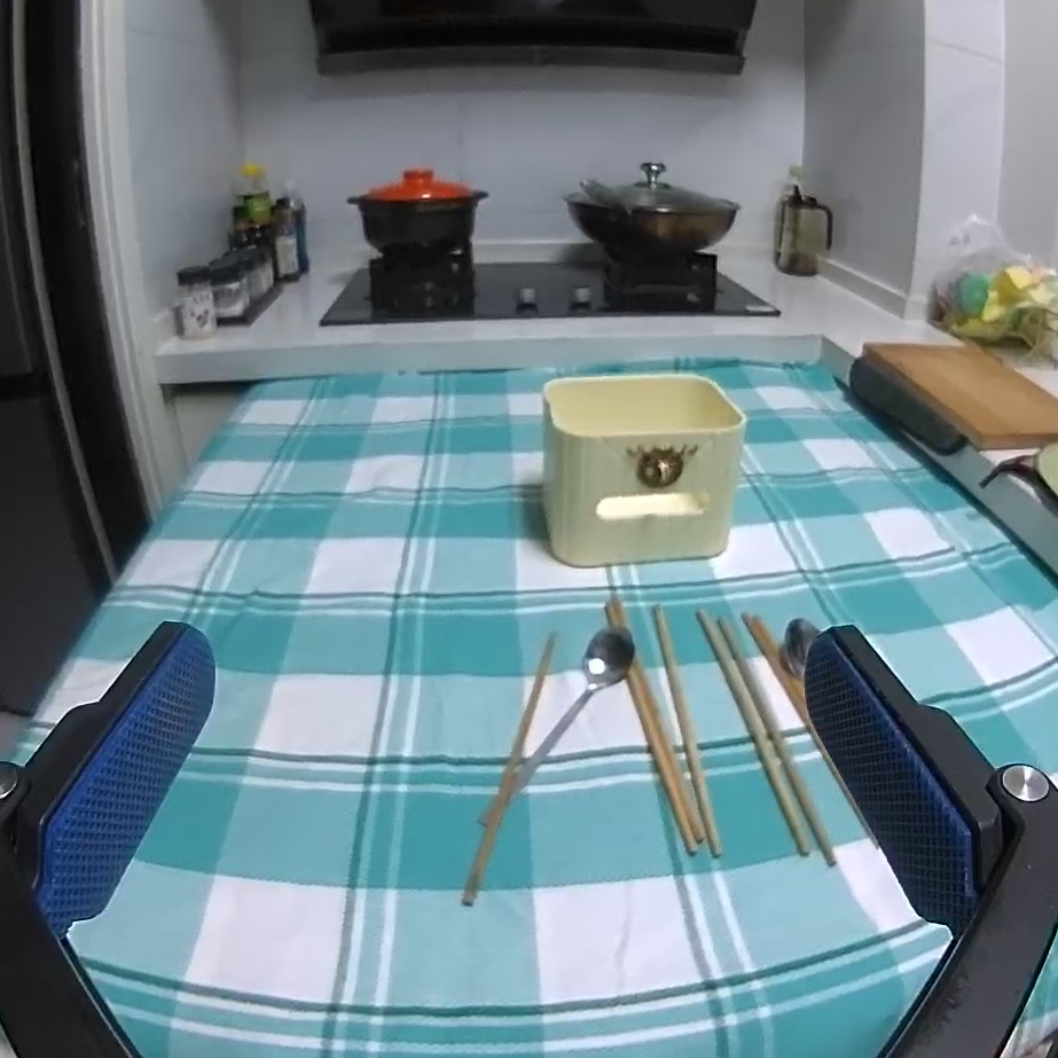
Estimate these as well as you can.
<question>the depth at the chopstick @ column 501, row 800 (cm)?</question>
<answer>37.3cm.</answer>
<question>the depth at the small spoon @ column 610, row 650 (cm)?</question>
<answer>47.2cm.</answer>
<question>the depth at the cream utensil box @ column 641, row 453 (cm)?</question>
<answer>55.1cm.</answer>
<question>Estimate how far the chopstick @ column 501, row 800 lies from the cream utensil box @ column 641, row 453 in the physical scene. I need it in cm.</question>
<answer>28.8cm.</answer>
